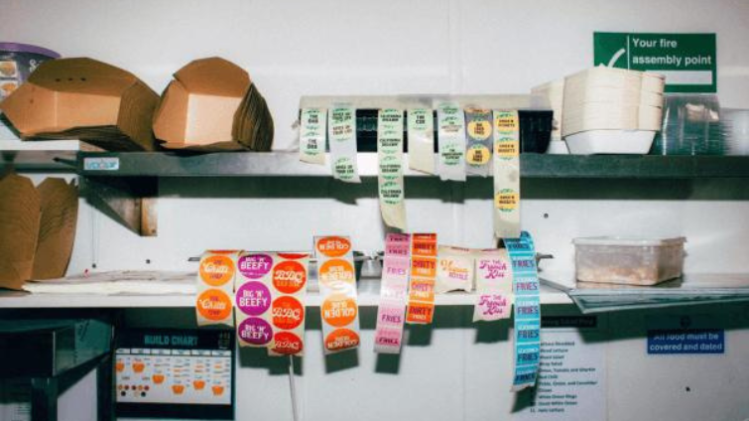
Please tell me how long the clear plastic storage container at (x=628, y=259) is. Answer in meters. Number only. 0.165
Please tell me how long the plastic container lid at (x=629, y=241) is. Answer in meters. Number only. 0.170
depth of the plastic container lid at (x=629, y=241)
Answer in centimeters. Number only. 78.4
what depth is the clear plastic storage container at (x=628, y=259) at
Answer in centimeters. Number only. 78.5
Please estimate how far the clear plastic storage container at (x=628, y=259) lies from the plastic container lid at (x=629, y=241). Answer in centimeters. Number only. 2.7
